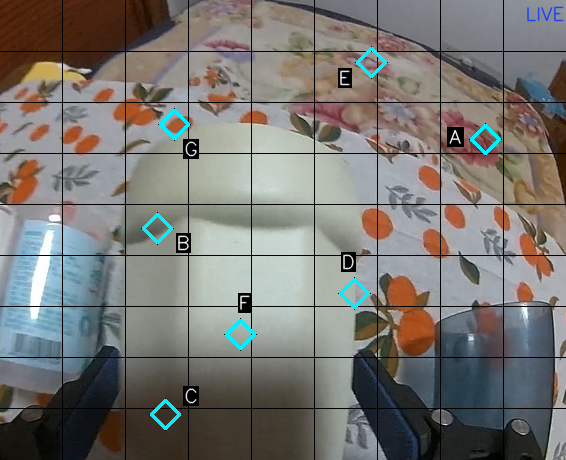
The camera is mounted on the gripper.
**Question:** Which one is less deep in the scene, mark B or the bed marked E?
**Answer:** mark B

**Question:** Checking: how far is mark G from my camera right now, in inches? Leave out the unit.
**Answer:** 8.1

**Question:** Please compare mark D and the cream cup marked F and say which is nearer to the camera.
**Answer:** cream cup marked F

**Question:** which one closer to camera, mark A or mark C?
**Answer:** mark C

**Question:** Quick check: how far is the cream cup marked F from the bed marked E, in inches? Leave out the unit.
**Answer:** 37.2

